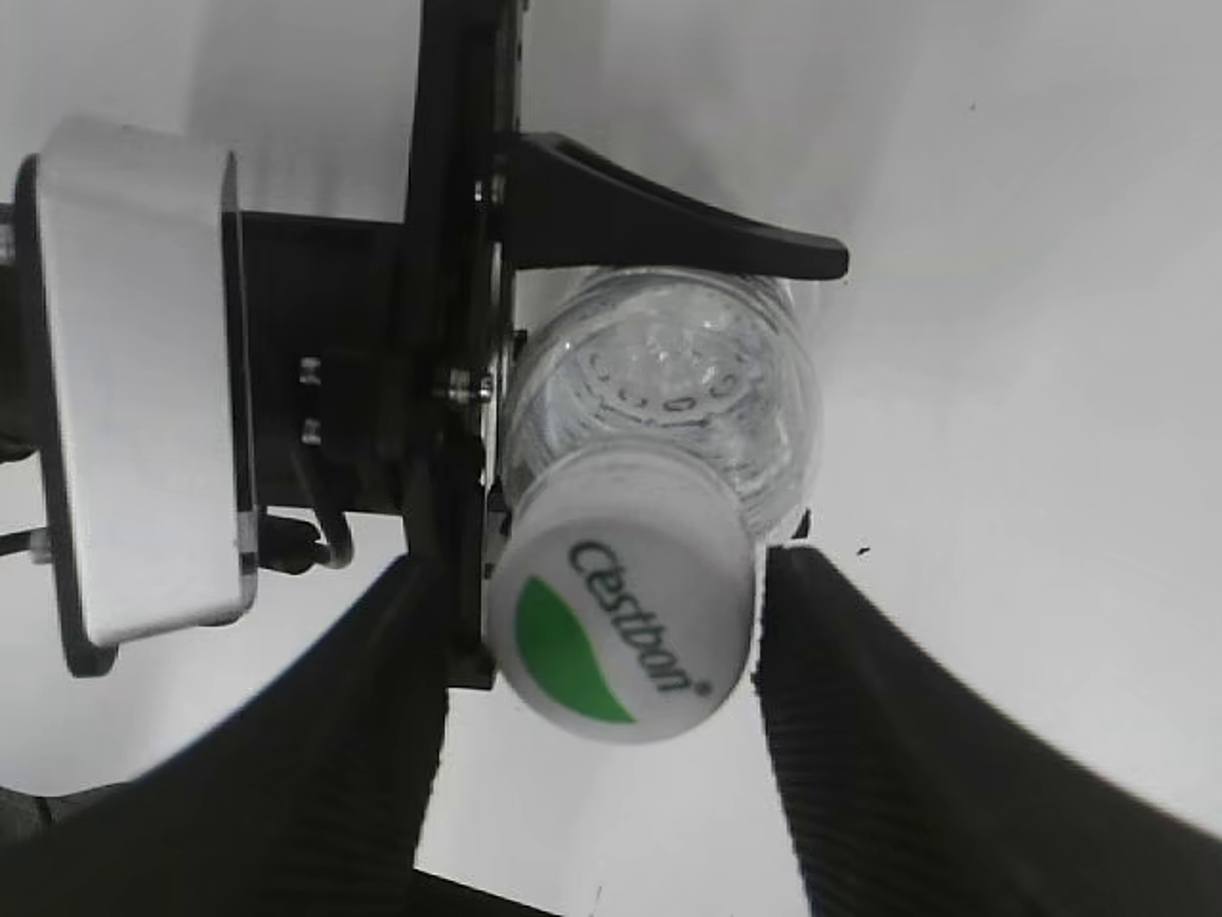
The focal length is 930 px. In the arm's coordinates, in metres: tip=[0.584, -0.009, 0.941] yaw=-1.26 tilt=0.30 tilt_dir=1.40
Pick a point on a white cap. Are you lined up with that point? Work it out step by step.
White cap: at (615, 618)
Spot straight below the gripper: (606, 620)
Gap right in the image: about 0.005 m
Gap up in the image: about 0.008 m
Image right, in the arm's axes = (cos(yaw), sin(yaw)) = (cos(-1.26), sin(-1.26)) = (0.306, -0.952)
Image up, in the arm's axes = (-sin(yaw), cos(yaw)) = (0.952, 0.306)
Move = gap right * image right + gap up * image up = 0.005 * (0.306, -0.952) + 0.008 * (0.952, 0.306) = (0.009, -0.002) m
Goal = tip + move = (0.584, -0.009) + (0.009, -0.002) = (0.593, -0.011) m
Distance to move = sqrt(0.009^2 + (-0.002)^2) = 0.009 m
Lined up (within 0.02 m)? 0.009 < 0.02, so yes
